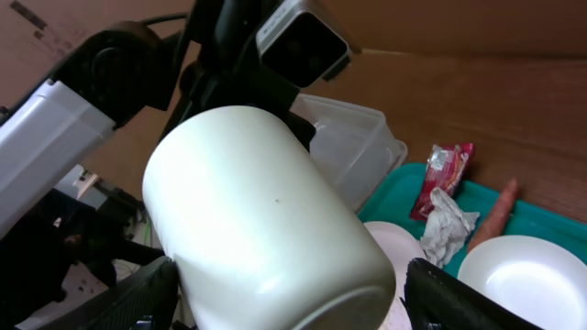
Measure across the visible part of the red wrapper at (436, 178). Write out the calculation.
Actual size ≈ 5.3 cm
Opposite edges: (425, 174), (457, 186)
Size in pixels = √((457 - 425)² + (186 - 174)²) = 34 px
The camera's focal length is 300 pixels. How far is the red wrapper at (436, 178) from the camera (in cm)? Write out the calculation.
Depth = focal length × actual size / size in pixels = 300 × 5.3 / 34 = 46.8 cm
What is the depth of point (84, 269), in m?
0.355
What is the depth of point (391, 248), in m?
0.460
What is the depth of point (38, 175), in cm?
24.0
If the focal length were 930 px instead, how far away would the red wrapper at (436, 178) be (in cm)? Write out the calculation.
Depth = focal length × actual size / size in pixels = 930 × 5.3 / 34 = 145.0 cm
